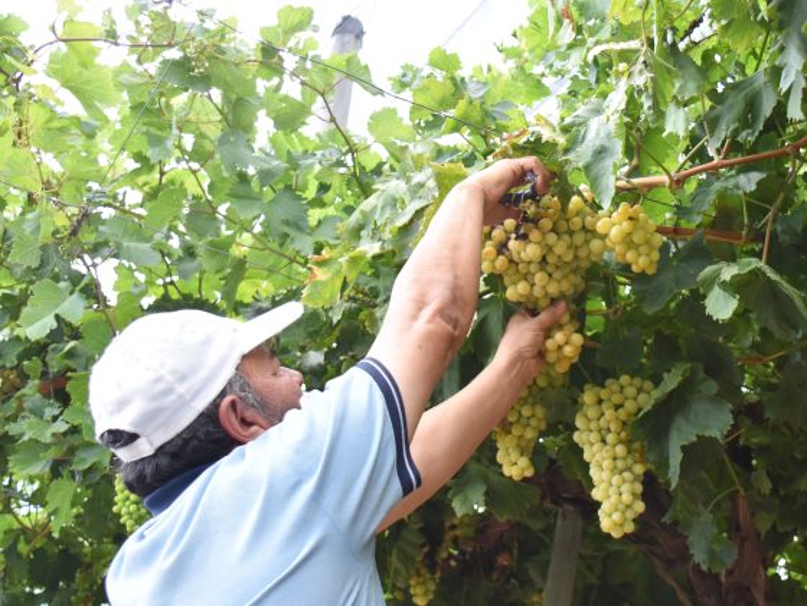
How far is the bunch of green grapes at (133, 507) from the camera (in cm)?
389.3
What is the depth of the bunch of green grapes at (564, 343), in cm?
232.6
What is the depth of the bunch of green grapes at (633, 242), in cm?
220.3
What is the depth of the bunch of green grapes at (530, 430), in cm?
254.3
